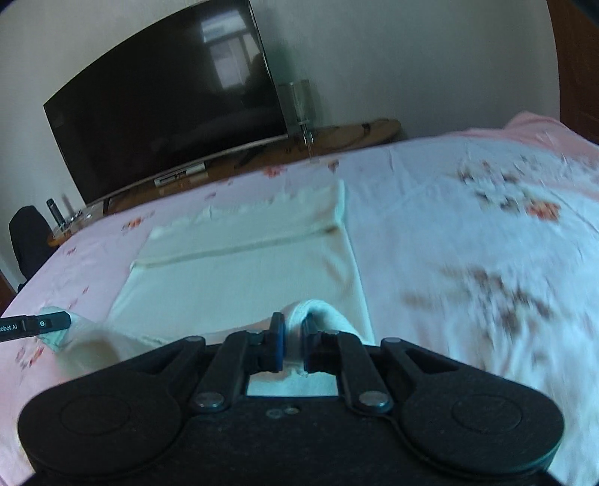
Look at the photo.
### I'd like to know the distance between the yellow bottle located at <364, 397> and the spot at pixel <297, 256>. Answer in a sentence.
I can't spot any yellow bottle.

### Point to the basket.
I don't see any basket in this image.

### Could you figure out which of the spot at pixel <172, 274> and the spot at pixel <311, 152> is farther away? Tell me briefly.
the spot at pixel <311, 152>

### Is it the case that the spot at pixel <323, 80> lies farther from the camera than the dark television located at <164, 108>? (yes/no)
Yes.

